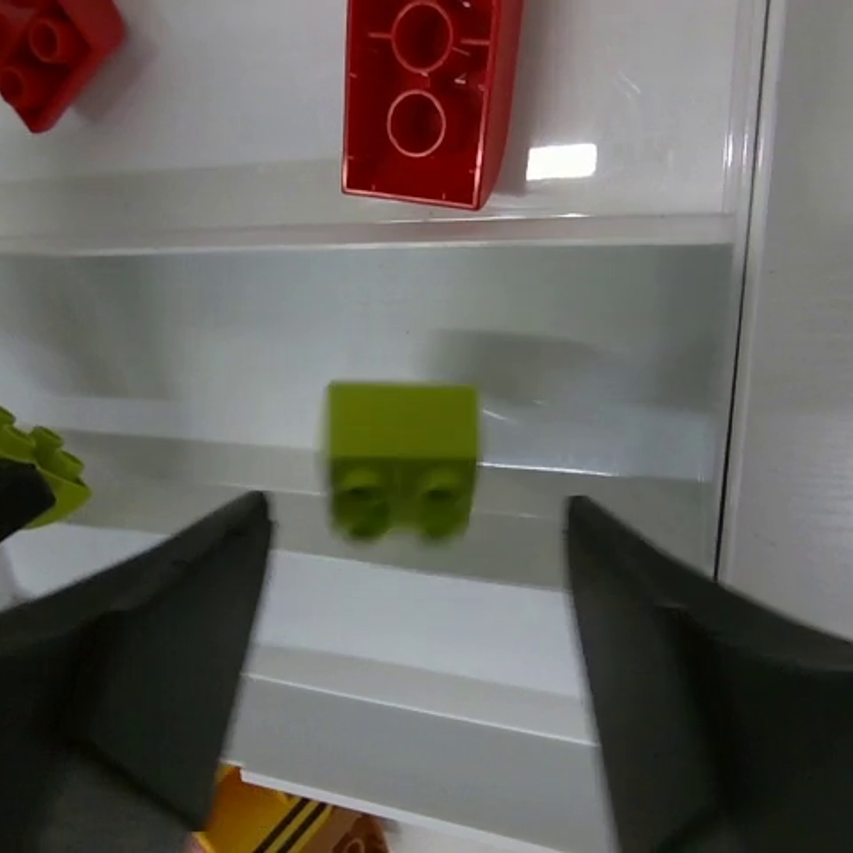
<question>distance gripper fingertips→the loose lime brick? No need to be exact.</question>
<answer>2 centimetres.</answer>
